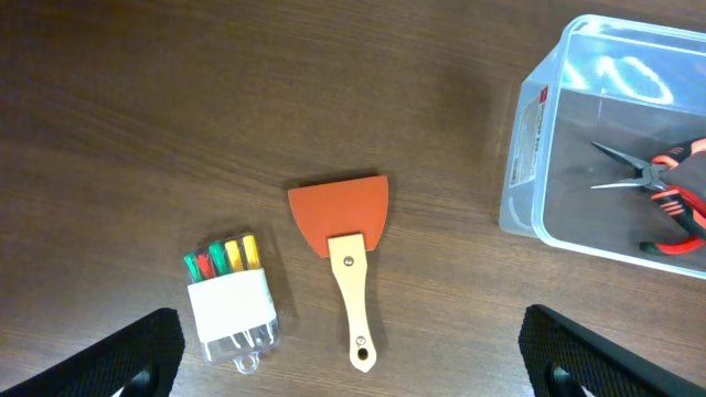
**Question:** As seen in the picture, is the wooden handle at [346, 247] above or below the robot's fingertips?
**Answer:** Above.

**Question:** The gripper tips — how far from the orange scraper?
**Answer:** 25.7 cm.

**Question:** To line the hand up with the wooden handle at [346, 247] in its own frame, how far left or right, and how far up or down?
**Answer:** 0.7 cm to the left; 12.1 cm down.

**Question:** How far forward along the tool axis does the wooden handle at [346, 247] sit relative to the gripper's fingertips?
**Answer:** 21.8 cm.

